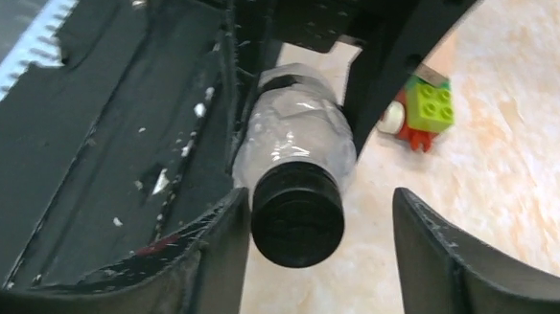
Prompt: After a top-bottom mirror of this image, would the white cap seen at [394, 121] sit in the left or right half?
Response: right

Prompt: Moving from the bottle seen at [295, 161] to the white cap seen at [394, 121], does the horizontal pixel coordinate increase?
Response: yes

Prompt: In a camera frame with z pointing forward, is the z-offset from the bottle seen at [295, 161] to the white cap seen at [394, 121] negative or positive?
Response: positive

